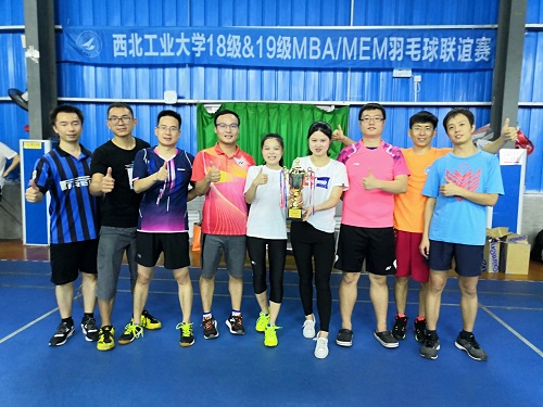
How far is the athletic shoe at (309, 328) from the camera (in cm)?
339.1
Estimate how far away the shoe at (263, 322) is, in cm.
350.0
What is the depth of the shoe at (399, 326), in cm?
339.0
